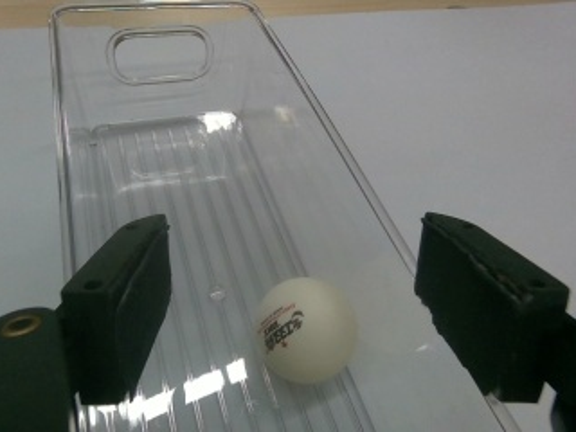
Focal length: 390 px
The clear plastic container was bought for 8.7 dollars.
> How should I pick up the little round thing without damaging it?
Grip it gently from both sides, since it looks like a light, hollow ball that could dent or roll away.
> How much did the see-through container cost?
The see-through container cost 8.7 dollars.
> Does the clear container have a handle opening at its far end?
Yes, there is a rounded handle opening at its far end.
> How far back from the lens is pixel <101, 155>?
From the lens, pixel <101, 155> is about 21.6 cm away.
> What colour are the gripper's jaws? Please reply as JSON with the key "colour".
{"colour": "black"}
